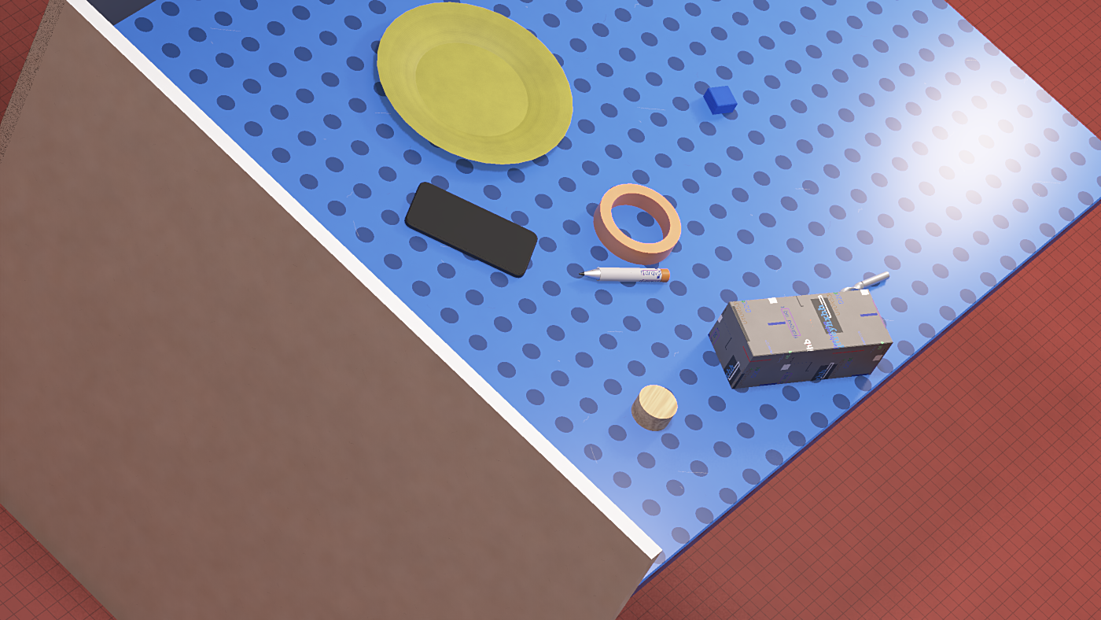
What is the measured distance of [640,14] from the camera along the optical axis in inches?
195.25

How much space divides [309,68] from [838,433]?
1221mm

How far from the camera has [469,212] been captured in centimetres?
464.5

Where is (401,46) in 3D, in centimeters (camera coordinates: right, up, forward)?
(-18.0, 31.8, 476.2)

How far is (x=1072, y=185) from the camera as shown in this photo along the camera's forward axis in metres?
5.05

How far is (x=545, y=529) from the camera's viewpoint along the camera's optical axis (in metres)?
4.36

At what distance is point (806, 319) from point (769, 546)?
834 mm

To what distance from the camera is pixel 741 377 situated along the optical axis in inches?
181.85

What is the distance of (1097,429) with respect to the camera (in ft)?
18.96

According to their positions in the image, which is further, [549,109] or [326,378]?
[549,109]

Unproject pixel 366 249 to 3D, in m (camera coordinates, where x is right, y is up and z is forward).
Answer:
(-0.212, 0.070, 4.564)

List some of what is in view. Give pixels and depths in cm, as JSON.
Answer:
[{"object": "phone", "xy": [471, 230], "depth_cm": 462.9}]

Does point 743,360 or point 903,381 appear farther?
point 903,381

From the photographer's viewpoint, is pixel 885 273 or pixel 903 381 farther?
pixel 903 381

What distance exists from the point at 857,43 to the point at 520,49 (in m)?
0.49

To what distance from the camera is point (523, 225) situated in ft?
15.34

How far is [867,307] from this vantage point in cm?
469.8
